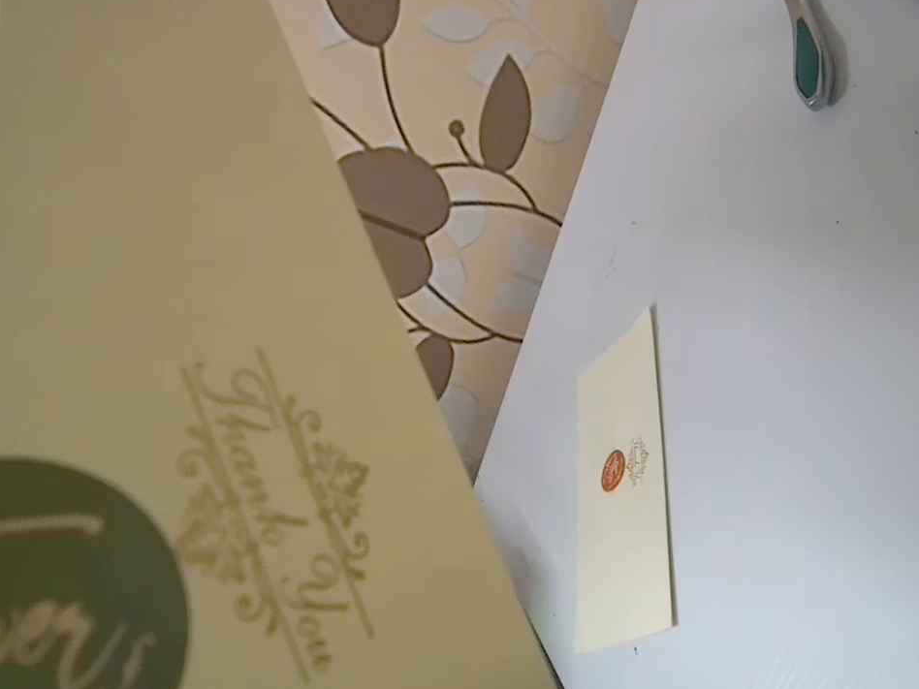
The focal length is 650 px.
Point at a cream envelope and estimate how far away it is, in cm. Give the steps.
Position in the image: (628, 610)
Edge pixels: (624, 334), (624, 641)
Size in the image = 641 - 334 = 307 px
True size ~ 21.5 cm
Distance from the camera = focal length * true size / size in the image = 650 * 21.5 / 307 = 45.5 cm
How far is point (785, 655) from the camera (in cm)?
30.0
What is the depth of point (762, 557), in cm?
32.6
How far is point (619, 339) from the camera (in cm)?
51.9
